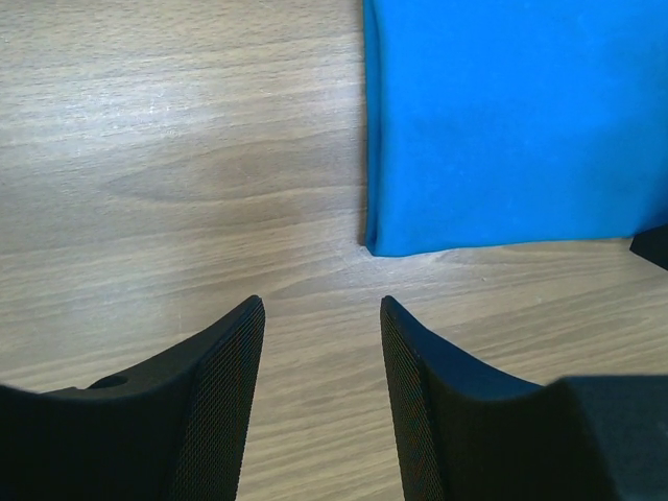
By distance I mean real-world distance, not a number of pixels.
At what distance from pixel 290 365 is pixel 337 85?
0.502ft

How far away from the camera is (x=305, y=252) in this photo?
21.8cm

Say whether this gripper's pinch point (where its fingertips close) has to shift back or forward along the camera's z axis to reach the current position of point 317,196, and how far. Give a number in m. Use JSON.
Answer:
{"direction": "forward", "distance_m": 0.063}

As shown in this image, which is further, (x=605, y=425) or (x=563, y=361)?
(x=563, y=361)

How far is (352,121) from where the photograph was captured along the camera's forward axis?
0.21 meters

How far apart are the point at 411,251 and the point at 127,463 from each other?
7.14 inches

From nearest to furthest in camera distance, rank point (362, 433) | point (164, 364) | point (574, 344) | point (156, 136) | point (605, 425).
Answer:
point (605, 425), point (164, 364), point (156, 136), point (362, 433), point (574, 344)

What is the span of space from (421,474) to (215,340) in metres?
0.06

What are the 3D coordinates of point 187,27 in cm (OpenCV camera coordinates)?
(-6.6, -10.1, 17.9)

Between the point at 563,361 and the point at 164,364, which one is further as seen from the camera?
the point at 563,361

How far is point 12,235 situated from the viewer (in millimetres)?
184

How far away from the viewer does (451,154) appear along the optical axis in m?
0.21

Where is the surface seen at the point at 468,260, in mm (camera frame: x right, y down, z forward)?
(78, 2, 244)

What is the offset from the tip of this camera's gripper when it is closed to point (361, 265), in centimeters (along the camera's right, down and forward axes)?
(2.0, -1.1, 7.9)

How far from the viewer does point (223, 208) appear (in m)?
0.20

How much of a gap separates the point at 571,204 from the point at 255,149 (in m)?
0.19

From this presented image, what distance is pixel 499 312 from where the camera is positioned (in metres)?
0.26

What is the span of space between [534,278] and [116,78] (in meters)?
0.25

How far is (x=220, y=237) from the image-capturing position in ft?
0.68

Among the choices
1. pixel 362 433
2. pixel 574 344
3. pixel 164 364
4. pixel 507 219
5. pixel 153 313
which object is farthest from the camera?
pixel 574 344

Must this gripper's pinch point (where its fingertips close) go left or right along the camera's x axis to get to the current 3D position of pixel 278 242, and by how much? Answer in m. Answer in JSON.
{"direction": "left", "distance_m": 0.025}

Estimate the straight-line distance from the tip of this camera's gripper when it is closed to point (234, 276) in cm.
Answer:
7.9

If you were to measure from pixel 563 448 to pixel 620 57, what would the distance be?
26.4cm

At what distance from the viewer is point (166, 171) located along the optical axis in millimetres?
192

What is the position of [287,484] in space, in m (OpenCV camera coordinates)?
(-0.031, 0.143, 0.254)

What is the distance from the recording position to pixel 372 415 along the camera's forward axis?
0.26 metres

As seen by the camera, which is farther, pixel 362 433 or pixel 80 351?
pixel 362 433
